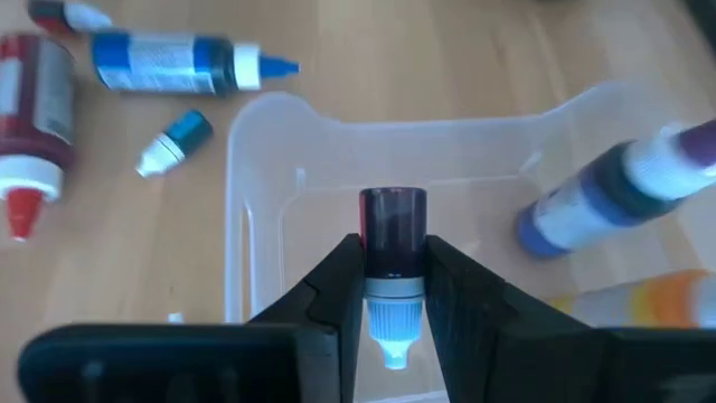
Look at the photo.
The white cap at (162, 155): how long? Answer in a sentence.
Lengthwise, the white cap at (162, 155) comes in at around 1.0 inches.

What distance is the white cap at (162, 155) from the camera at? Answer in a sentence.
The camera sees the white cap at (162, 155) at a depth of 8.1 inches.

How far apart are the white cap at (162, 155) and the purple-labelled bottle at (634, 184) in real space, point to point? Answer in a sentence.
As the crow flies, the white cap at (162, 155) to the purple-labelled bottle at (634, 184) is 9.3 inches.

